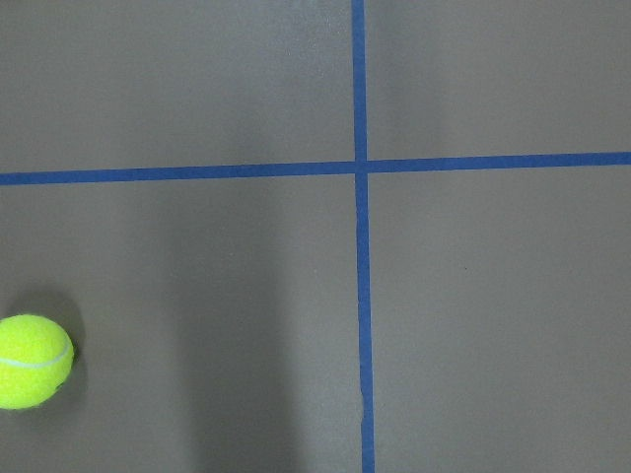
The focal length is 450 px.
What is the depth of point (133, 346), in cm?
37.6
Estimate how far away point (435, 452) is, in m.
0.371
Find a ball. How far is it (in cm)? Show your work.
Position in the image: (35, 347)
Edge pixels: (36, 315), (36, 405)
Apparent size = 405 - 315 = 90 px
True size ≈ 6.5 cm
Depth = focal length * true size / apparent size = 450 * 6.5 / 90 = 32.5 cm
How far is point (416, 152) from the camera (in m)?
0.367
